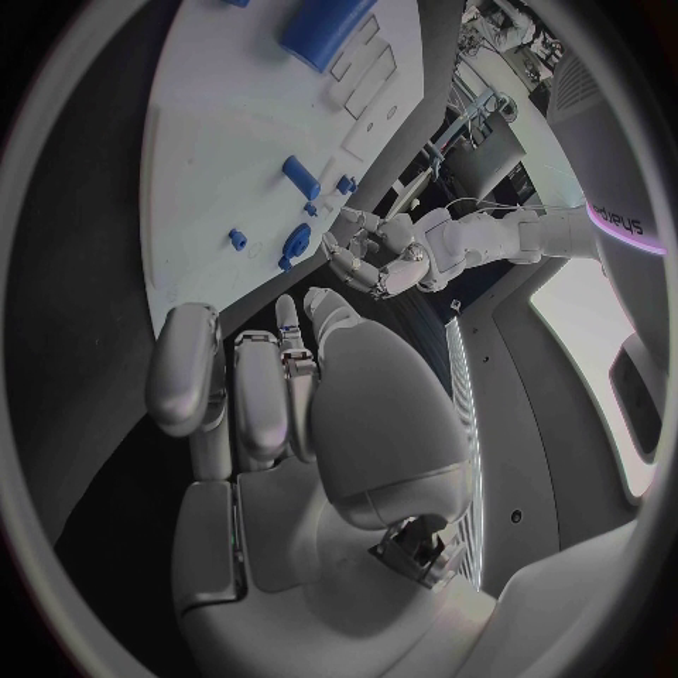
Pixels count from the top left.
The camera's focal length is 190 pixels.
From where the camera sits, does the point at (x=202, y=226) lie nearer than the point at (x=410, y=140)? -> yes
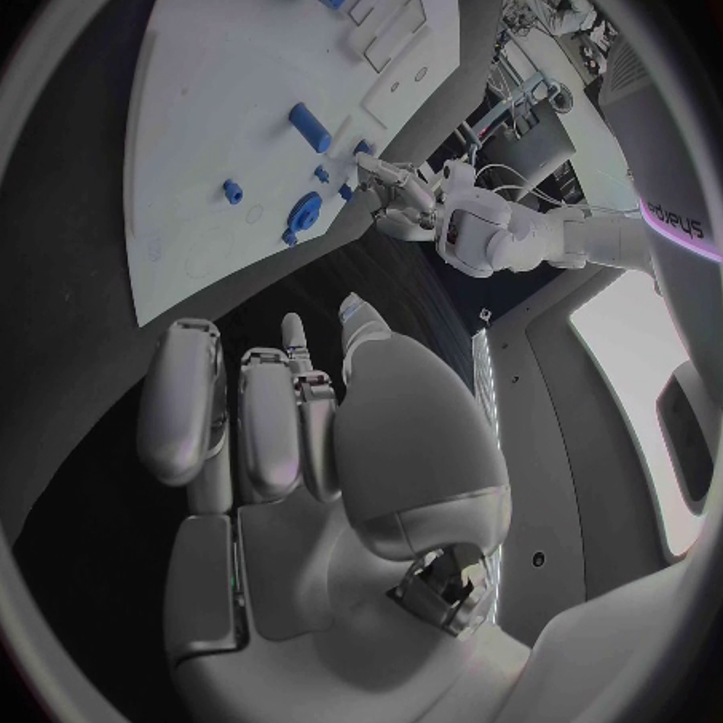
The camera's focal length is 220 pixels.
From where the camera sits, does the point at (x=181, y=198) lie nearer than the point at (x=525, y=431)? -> yes
